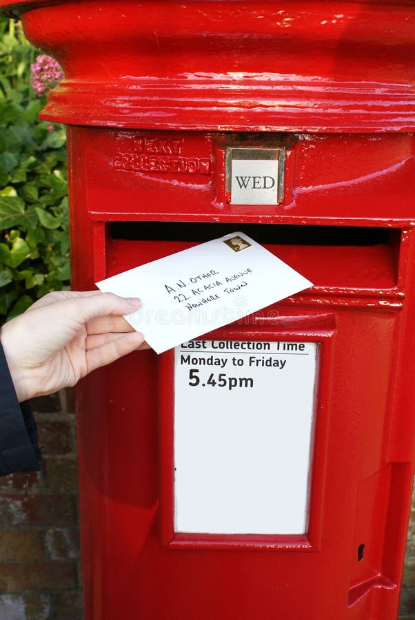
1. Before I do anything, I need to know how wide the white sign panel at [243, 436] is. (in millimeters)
137 mm or so.
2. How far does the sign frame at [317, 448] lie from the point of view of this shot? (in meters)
Around 1.009 m.
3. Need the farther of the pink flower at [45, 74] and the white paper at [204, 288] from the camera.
The pink flower is further.
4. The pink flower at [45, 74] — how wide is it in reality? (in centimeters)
I'd say 4.7 cm.
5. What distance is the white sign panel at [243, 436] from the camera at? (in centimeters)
It's roughly 101.6 cm from the lens.
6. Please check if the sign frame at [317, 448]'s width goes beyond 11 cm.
yep
